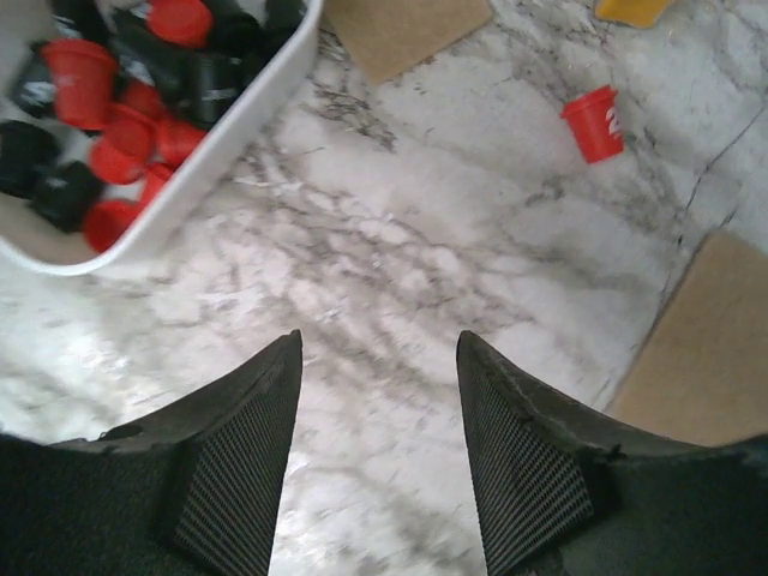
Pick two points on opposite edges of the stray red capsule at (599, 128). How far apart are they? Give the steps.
True span ≈ 4.3 cm
Edges: (584, 94), (612, 156)
Span in the image = sqrt((612 - 584)^2 + (156 - 94)^2) = 68 px
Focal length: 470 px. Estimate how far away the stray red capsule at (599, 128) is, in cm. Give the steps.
Distance = focal length * true span / span in the image = 470 * 4.3 / 68 = 29.7 cm
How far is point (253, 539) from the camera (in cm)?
9.7
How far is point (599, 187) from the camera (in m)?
0.324
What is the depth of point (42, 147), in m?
0.295
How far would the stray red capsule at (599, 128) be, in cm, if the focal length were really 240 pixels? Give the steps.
Distance = focal length * true span / span in the image = 240 * 4.3 / 68 = 15.2 cm
